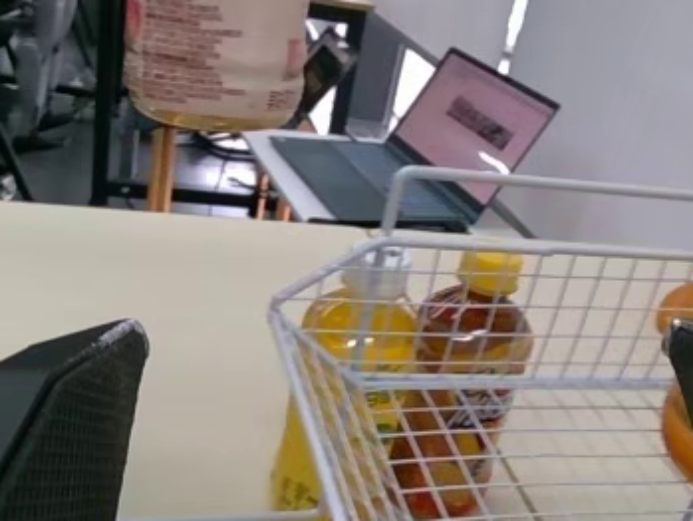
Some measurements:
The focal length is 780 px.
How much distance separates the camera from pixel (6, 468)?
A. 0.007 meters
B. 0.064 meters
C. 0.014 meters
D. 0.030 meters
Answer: B.
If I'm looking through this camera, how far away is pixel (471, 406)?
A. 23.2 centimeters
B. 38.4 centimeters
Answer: B.
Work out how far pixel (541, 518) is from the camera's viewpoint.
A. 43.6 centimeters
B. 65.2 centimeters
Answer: A.
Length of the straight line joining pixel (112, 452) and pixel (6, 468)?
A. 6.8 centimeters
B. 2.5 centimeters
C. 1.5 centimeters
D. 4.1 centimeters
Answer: B.
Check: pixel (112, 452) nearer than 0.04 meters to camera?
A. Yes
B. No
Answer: B.
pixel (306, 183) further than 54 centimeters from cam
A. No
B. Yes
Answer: B.
